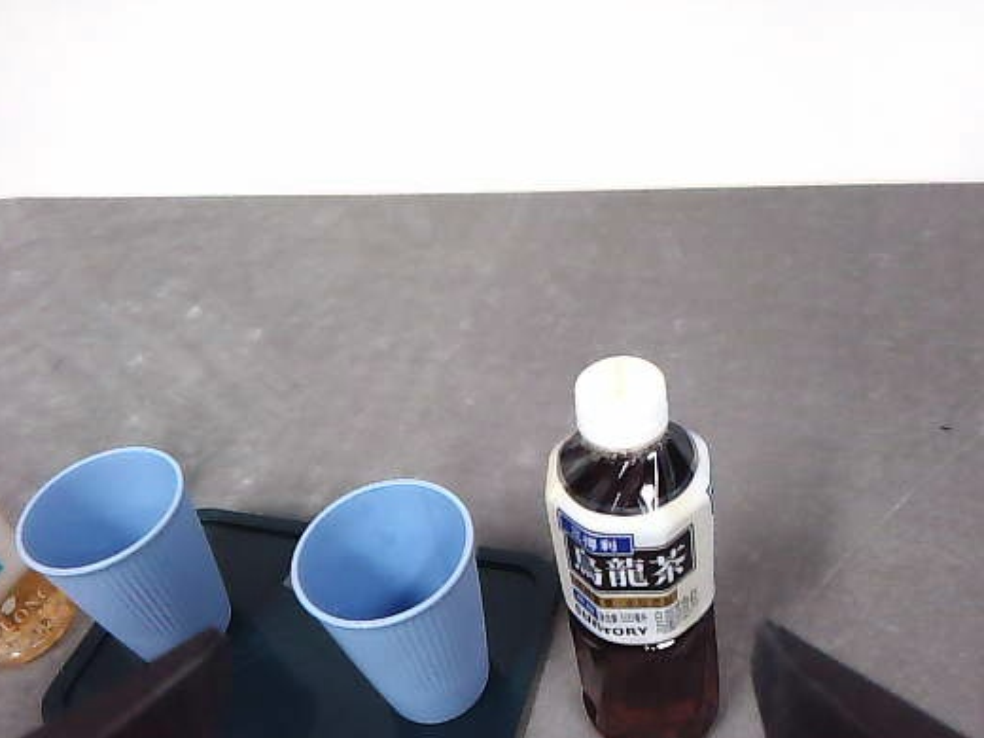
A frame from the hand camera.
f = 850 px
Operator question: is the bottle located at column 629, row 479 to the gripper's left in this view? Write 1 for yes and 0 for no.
0
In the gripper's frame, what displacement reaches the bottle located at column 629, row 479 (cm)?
The TCP reaches the bottle located at column 629, row 479 after a tool-frame translation of 4.6 cm to the right, 4.2 cm down and 15.9 cm forward.
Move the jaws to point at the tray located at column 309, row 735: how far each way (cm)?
9.2 cm to the left and 22.1 cm down to line up with the tray.
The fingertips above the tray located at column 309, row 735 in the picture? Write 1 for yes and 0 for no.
1.
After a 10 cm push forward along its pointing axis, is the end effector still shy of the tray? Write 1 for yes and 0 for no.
1
